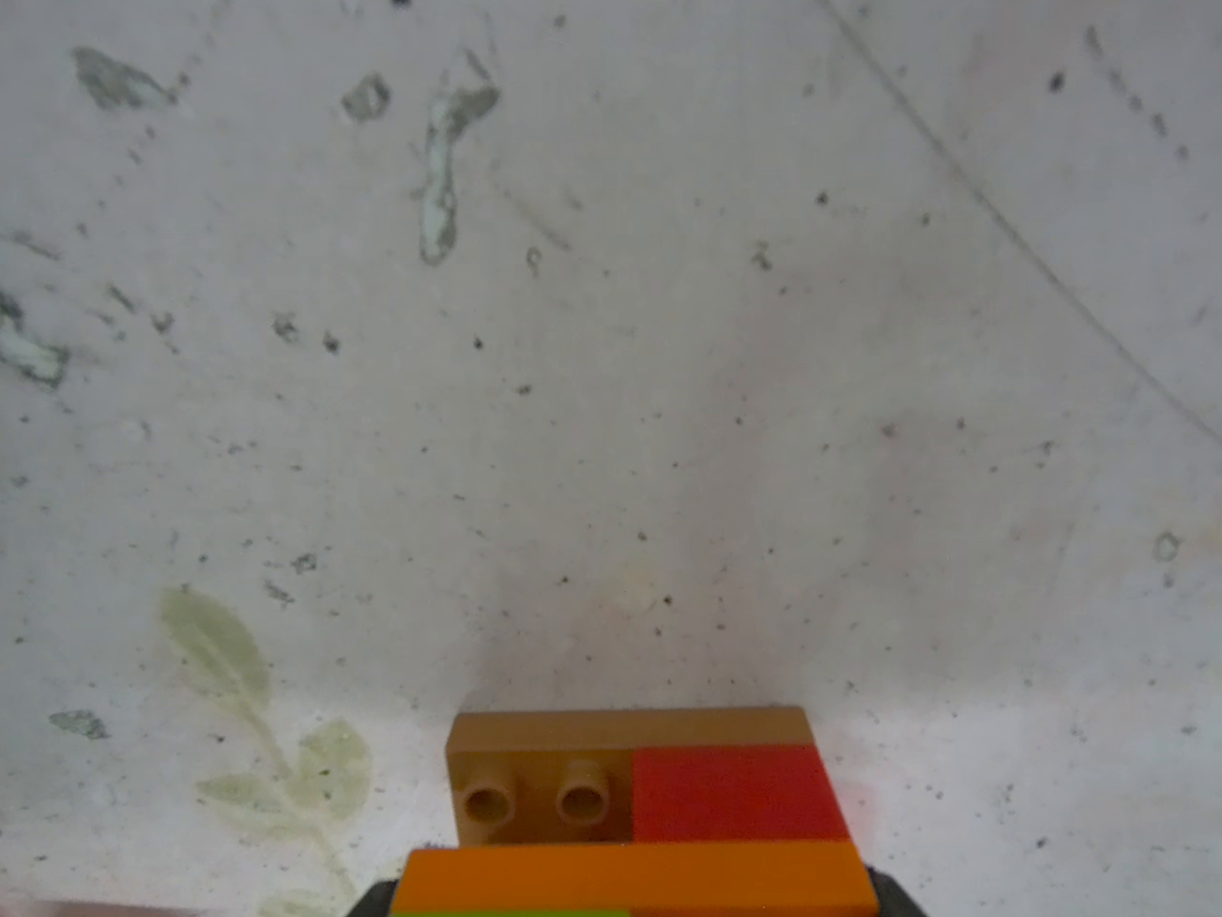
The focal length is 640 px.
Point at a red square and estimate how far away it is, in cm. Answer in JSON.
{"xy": [705, 793], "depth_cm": 10.3}
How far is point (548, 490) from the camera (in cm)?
10.1
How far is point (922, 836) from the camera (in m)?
0.13
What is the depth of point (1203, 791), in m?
0.13
